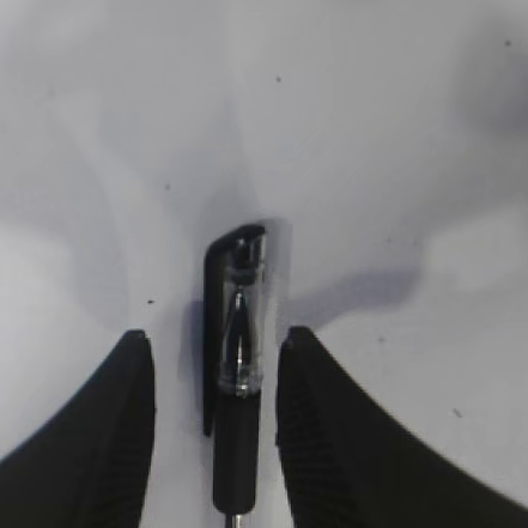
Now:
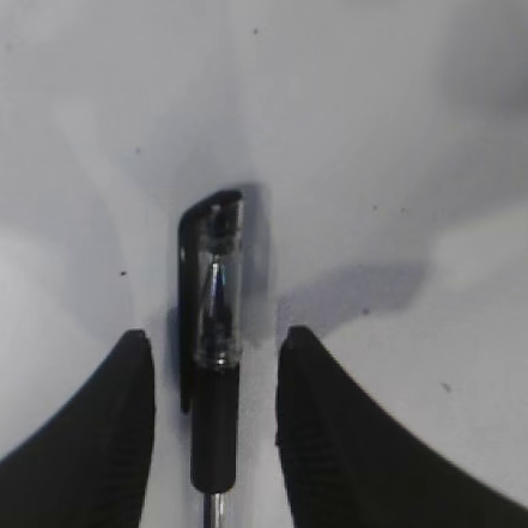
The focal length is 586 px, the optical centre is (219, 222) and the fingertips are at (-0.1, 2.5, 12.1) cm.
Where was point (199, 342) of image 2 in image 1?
[223, 368]
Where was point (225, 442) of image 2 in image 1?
[246, 464]
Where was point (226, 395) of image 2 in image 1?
[247, 419]
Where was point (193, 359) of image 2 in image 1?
[216, 384]
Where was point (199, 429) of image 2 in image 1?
[220, 451]
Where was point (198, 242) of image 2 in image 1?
[223, 272]
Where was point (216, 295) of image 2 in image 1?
[237, 319]
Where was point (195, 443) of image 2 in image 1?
[217, 466]
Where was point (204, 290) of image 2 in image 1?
[227, 318]
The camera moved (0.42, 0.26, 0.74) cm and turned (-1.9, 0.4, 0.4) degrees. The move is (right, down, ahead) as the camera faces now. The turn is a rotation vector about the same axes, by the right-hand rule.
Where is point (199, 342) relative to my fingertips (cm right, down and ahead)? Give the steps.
In image 1: (223, 368)
Lens distortion: small
Without the rotation = (223, 368) rotated by (1.9, -0.4, -0.4) degrees = (220, 348)
Disparity in x = 220 - 199 = 21 px
Pixels from centre = 220 - 219 = 1 px
Depth = (focal length * move right - pixels from centre * move ahead) / disparity = (586 * 0.42 - 1 * 0.74) / 21 = (246.12 - 0.74) / 21 = 245.38 / 21 = 11.7 cm
Right of the camera = (x - centre x) * depth / focal length = (199 - 219) * 11.7 / 586 = -0.4 cm
Down from the camera = (y - centre y) * depth / focal length = (342 - 222) * 11.7 / 586 = 2.4 cm
Offset = (right, down, depth) - fingertips = (-0.4, 2.4, 11.7) - (-0.1, 2.5, 12.1) = (-0.3, -0.1, -0.4) cm
Between the fingers? yes
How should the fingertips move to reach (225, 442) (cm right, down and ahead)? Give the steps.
In image 1: (246, 464)
Lens distortion: small
Without the rotation = (246, 464) rotated by (1.9, -0.4, -0.4) degrees = (243, 441)
Disparity in x = 243 - 225 = 18 px
Pixels from centre = 243 - 219 = 24 px
Depth = (focal length * move right - pixels from centre * move ahead) / disparity = (586 * 0.42 - 24 * 0.74) / 18 = (246.12 - 17.76) / 18 = 228.36 / 18 = 12.7 cm
Right of the camera = (x - centre x) * depth / focal length = (225 - 219) * 12.7 / 586 = 0.1 cm
Down from the camera = (y - centre y) * depth / focal length = (442 - 222) * 12.7 / 586 = 4.8 cm
Offset = (right, down, depth) - fingertips = (0.1, 4.8, 12.7) - (-0.1, 2.5, 12.1) = (0.2, 2.3, 0.6) cm
Between the fingers? no
